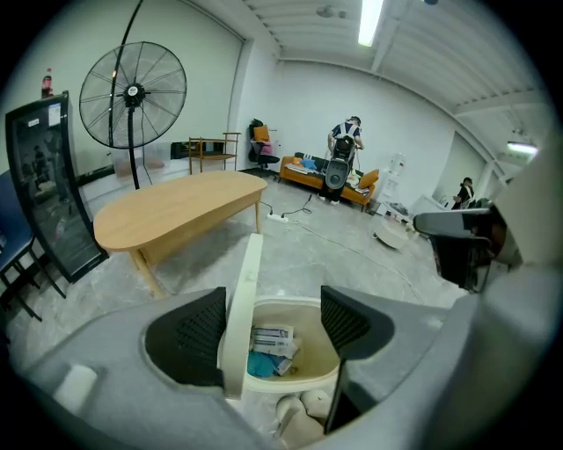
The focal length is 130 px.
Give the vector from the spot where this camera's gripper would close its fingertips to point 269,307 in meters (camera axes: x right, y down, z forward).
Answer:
(-0.027, 0.159, 0.194)

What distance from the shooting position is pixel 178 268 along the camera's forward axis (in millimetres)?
677

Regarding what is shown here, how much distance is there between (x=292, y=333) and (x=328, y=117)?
313.9cm

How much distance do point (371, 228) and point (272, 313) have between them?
188.6 centimetres

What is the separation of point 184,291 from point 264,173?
109.57 inches

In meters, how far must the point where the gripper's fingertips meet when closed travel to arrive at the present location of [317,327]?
0.407

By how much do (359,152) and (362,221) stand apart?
4.799 ft

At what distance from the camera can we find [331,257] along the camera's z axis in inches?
40.49

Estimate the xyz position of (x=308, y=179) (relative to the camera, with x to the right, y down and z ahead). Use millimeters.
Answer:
(543, -760, 2205)

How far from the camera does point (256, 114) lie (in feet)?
6.938

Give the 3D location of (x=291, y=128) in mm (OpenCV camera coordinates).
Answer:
(305, -1978, 2415)

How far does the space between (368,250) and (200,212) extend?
1.493m

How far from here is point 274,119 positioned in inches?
95.04

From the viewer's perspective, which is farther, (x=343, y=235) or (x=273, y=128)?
(x=273, y=128)

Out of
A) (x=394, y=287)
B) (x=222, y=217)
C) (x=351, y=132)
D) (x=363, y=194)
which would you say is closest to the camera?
(x=222, y=217)

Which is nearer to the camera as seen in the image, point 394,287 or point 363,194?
point 394,287

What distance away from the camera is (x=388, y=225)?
138.6cm

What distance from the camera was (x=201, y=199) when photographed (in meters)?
0.536

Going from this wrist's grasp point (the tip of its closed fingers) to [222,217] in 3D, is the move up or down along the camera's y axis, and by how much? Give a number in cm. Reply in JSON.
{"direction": "up", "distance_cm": 8.2}

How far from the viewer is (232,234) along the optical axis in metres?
1.048

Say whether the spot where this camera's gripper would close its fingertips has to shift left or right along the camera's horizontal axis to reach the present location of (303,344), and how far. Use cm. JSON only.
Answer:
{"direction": "right", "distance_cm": 10.0}

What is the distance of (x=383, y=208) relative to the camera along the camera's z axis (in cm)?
222.0

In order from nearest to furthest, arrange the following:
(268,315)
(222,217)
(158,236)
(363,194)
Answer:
1. (158,236)
2. (268,315)
3. (222,217)
4. (363,194)

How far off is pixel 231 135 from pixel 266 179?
1040 mm

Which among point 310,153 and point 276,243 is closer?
point 276,243

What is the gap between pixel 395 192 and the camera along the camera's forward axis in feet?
7.245

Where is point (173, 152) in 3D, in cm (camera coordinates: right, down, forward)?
(-134.2, -92.7, 134.8)
